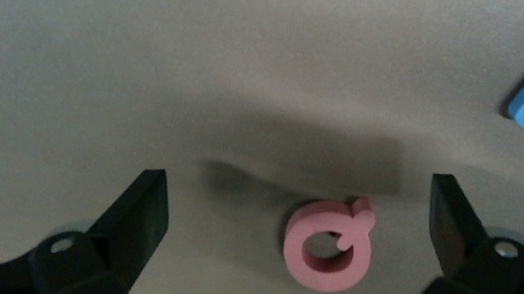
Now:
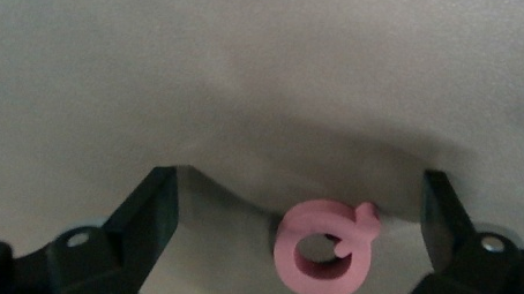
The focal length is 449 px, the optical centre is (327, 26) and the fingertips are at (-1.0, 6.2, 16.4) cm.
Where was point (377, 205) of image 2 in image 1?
[370, 198]
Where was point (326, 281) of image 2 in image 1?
[332, 274]
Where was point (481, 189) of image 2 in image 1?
[461, 172]
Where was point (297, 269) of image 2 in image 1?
[306, 265]
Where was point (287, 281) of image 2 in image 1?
[298, 277]
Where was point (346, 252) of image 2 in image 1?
[347, 245]
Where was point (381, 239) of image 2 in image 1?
[377, 228]
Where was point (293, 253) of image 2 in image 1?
[301, 251]
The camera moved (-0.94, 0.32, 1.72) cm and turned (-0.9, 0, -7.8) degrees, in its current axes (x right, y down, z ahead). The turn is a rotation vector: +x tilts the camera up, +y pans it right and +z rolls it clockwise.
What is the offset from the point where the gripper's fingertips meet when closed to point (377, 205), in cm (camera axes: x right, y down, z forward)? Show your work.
In image 1: (370, 198)
Lens distortion: small
Corrected for the turn = (370, 198) rotated by (0.9, 0, 7.8) degrees = (347, 194)
Disparity in x = 347 - 377 = -30 px
Pixels from centre = 347 - 327 = 20 px
Depth = (focal length × move right - pixels from centre × move ahead) / disparity = (449 × (-0.94) - 20 × 1.72) / (-30) = (-422.06 - 34.4) / (-30) = -456.46 / (-30) = 15.2 cm
Right of the camera = (x - centre x) × depth / focal length = (377 - 327) × 15.2 / 449 = 1.7 cm
Down from the camera = (y - centre y) × depth / focal length = (205 - 26) × 15.2 / 449 = 6.1 cm
Offset = (right, down, depth) - fingertips = (1.7, 6.1, 15.2) - (-1.0, 6.2, 16.4) = (2.7, -0.1, -1.2) cm
If I closed now, would that point be between the fingertips? maybe
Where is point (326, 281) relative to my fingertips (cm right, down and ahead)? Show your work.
In image 1: (332, 274)
Lens distortion: small
Corrected for the turn = (332, 274) rotated by (0.9, 0, 7.8) degrees = (299, 263)
Disparity in x = 299 - 326 = -27 px
Pixels from centre = 299 - 327 = -28 px
Depth = (focal length × move right - pixels from centre × move ahead) / disparity = (449 × (-0.94) - (-28) × 1.72) / (-27) = (-422.06 - (-48.16)) / (-27) = -373.9 / (-27) = 13.8 cm
Right of the camera = (x - centre x) × depth / focal length = (326 - 327) × 13.8 / 449 = 0.0 cm
Down from the camera = (y - centre y) × depth / focal length = (281 - 26) × 13.8 / 449 = 7.8 cm
Offset = (right, down, depth) - fingertips = (0.0, 7.8, 13.8) - (-1.0, 6.2, 16.4) = (1.0, 1.6, -2.6) cm
If I closed now, would that point be between the fingertips? maybe
